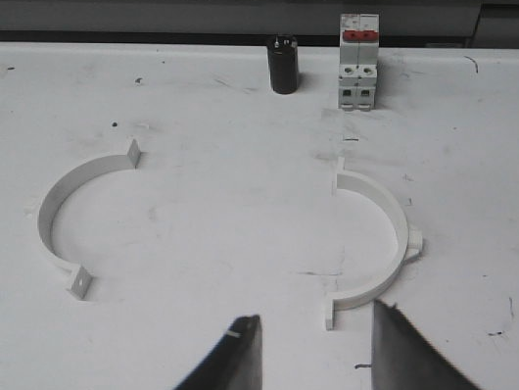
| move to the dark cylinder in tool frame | 33 millimetres to the left; 61 millimetres up; 386 millimetres forward. |
